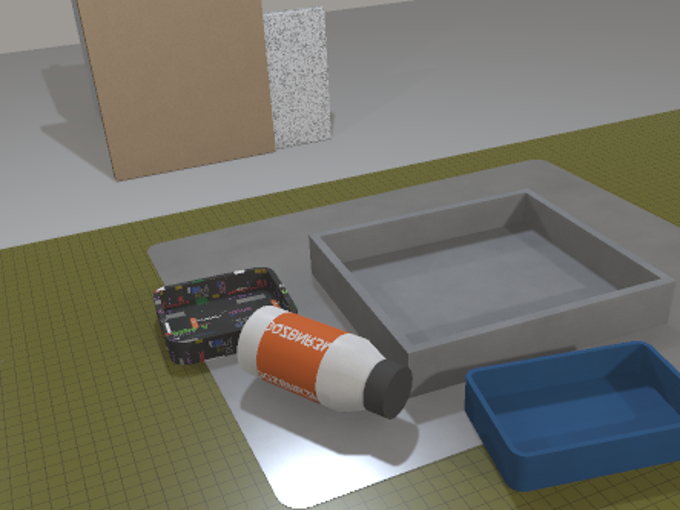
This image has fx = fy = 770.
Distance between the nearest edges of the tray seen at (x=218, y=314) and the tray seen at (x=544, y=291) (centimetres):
3.2
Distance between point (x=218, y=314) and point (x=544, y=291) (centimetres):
22.5
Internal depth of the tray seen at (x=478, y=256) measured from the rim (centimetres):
2.6
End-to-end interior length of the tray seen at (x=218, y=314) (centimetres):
7.8
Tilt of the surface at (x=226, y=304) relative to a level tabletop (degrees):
0
